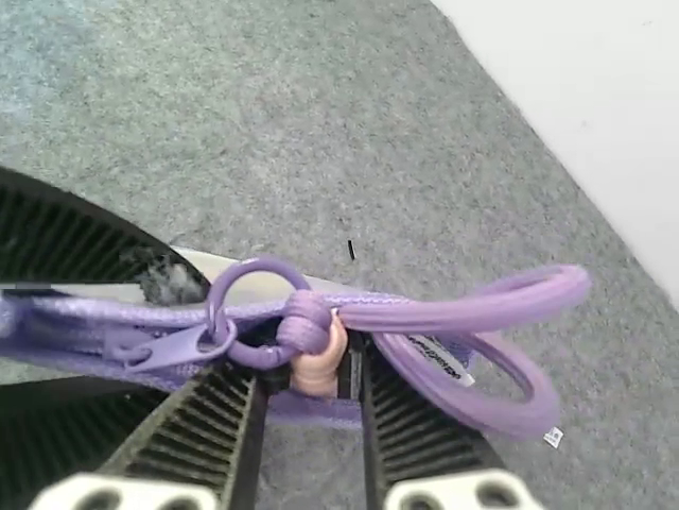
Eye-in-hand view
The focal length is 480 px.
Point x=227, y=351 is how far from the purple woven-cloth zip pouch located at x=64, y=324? 3.8 cm
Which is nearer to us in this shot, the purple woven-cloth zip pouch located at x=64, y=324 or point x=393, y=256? the purple woven-cloth zip pouch located at x=64, y=324
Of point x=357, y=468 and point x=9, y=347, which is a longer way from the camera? point x=357, y=468
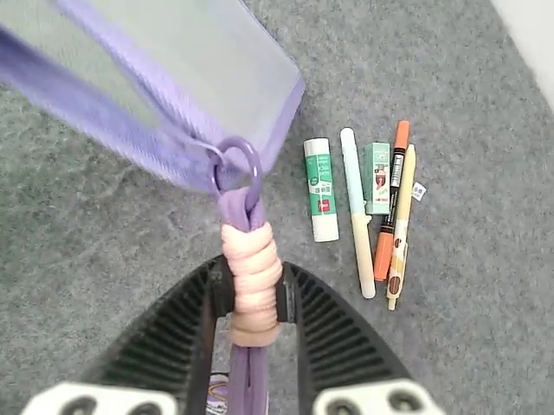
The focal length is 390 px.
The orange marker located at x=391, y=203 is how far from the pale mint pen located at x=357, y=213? 3.4 cm
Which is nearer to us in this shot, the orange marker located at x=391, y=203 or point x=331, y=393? point x=331, y=393
